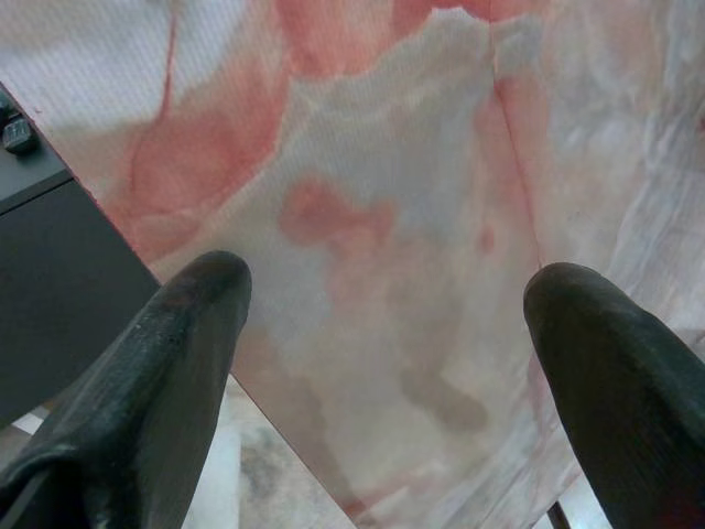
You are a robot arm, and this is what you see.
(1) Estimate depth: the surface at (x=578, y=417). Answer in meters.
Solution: 0.079 meters.
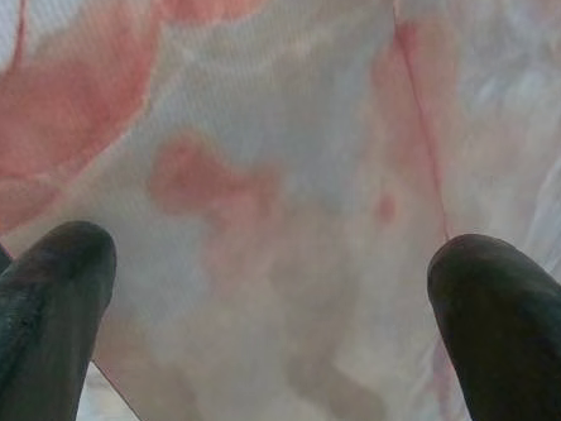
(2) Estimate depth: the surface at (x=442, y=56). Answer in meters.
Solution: 0.175 meters.
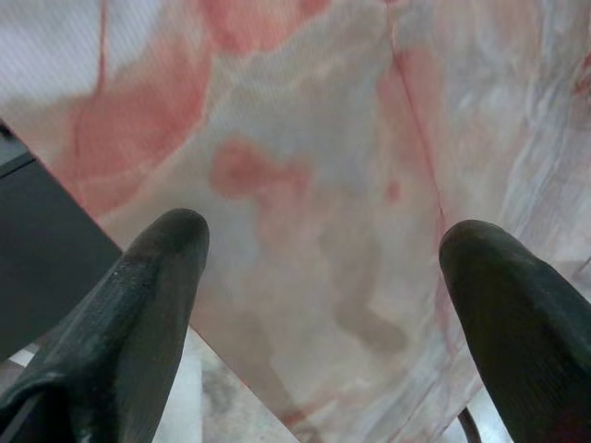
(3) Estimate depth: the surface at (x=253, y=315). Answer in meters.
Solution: 0.160 meters.
